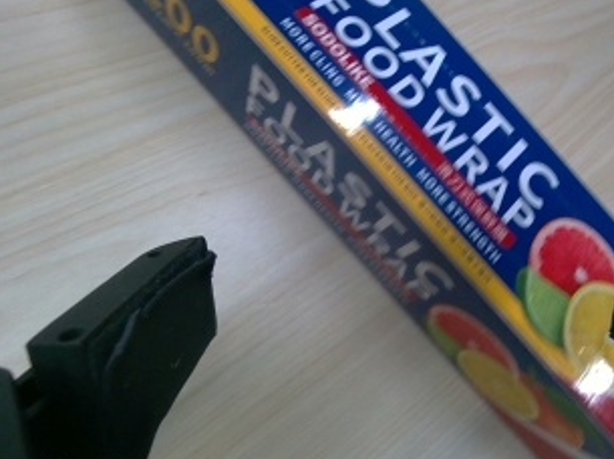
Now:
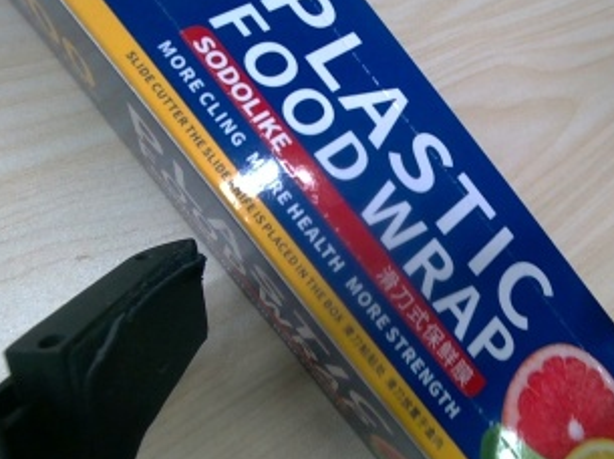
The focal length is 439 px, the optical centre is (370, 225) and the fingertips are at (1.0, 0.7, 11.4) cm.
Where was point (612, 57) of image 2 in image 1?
[594, 29]
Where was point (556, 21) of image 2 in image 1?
[544, 1]
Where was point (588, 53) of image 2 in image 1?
[574, 26]
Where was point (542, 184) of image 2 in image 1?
[545, 133]
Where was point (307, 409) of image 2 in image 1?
[373, 308]
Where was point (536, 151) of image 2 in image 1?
[538, 106]
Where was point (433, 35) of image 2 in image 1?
[447, 16]
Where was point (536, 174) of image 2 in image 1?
[541, 123]
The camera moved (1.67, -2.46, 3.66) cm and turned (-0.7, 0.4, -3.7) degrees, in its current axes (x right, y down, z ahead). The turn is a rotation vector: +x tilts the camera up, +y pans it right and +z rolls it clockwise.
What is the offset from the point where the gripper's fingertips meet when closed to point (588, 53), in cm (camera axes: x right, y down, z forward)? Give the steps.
Same point in image 1: (574, 26)
Lens distortion: small
Corrected for the turn = (574, 26) rotated by (0.7, -0.4, 3.7) degrees = (584, 34)
Disparity in y = 34 - 53 = -19 px
Pixels from centre = 34 - 225 = -191 px
Depth = (focal length * move down - pixels from centre * move ahead) / disparity = (439 * (-2.46) - (-191) * 3.66) / (-19) = (-1079.94 - (-699.06)) / (-19) = -380.88 / (-19) = 20.0 cm
Right of the camera: about 10.0 cm
Down from the camera: about -8.0 cm
From the fingertips = (right, down, depth) - fingertips = (10.0, -8.0, 20.0) - (1.0, 0.7, 11.4) = (9.0, -8.7, 8.6) cm
Is that point where the fingertips would close? no
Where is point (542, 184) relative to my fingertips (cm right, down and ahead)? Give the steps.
Same point in image 1: (545, 133)
Lens distortion: small
Corrected for the turn = (545, 133) rotated by (0.7, -0.4, 3.7) degrees = (548, 139)
Disparity in y = 139 - 184 = -45 px
Pixels from centre = 139 - 225 = -86 px
Depth = (focal length * move down - pixels from centre * move ahead) / disparity = (439 * (-2.46) - (-86) * 3.66) / (-45) = (-1079.94 - (-314.76)) / (-45) = -765.18 / (-45) = 17.0 cm
Right of the camera = (x - centre x) * depth / focal length = (542 - 370) * 17.0 / 439 = 6.7 cm
Down from the camera = (y - centre y) * depth / focal length = (184 - 225) * 17.0 / 439 = -1.6 cm
From the fingertips = (right, down, depth) - fingertips = (6.7, -1.6, 17.0) - (1.0, 0.7, 11.4) = (5.7, -2.3, 5.6) cm
Is that point where the fingertips would close? no
